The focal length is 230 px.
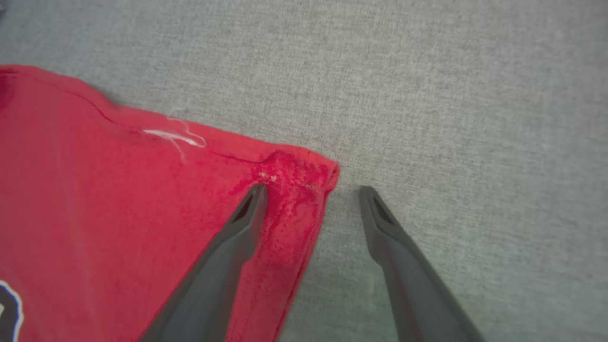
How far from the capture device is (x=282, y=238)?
101 millimetres

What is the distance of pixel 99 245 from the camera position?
0.116 meters

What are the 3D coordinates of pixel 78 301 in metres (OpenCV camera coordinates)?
(-0.119, 0.070, 0.116)

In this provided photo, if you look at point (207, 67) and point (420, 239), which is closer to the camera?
point (420, 239)

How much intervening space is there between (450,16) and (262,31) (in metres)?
0.090

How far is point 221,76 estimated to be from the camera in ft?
0.383

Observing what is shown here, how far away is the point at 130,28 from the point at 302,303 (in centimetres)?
17.4

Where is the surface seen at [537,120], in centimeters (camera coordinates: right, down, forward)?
(9.9, -2.1, 9.4)

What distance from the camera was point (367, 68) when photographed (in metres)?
0.107

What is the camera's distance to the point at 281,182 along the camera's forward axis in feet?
0.340

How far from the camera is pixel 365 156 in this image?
0.333 ft

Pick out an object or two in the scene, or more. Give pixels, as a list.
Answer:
- loose white thread (175,136)

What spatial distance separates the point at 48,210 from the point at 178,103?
97 mm

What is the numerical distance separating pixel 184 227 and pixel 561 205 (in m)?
0.163

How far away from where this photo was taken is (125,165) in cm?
11.7

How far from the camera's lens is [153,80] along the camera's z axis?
0.123m

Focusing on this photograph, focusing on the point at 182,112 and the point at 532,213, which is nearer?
the point at 532,213
